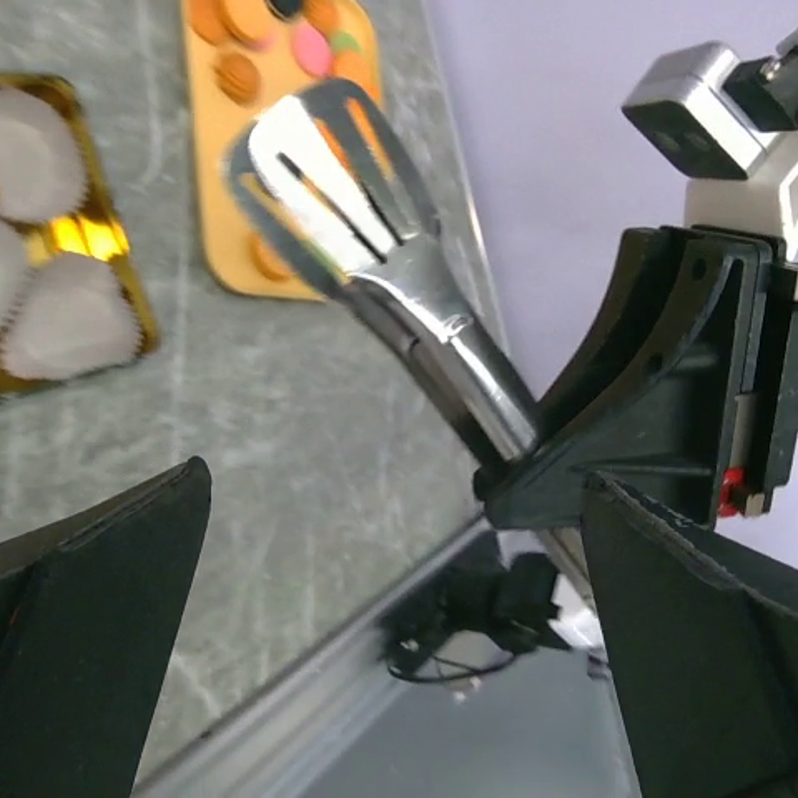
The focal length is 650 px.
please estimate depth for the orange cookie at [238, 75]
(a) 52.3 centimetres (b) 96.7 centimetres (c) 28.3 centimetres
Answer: a
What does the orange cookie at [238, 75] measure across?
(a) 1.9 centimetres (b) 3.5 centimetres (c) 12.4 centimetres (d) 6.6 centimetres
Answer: b
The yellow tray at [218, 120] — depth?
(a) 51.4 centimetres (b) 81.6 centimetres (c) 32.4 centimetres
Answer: a
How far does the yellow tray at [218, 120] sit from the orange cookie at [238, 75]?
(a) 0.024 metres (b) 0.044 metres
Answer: b
